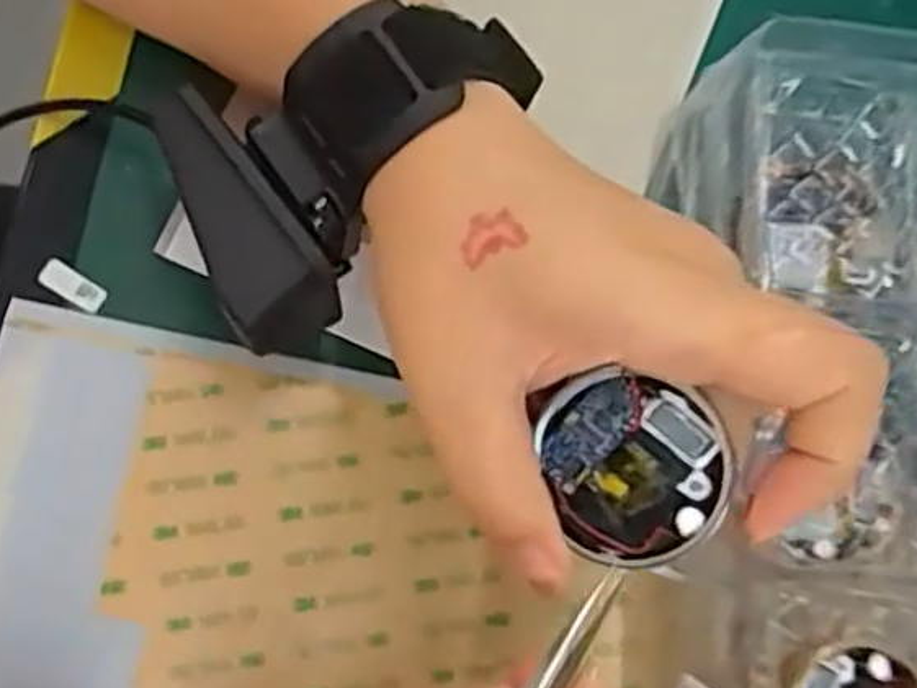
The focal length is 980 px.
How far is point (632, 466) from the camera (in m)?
0.21
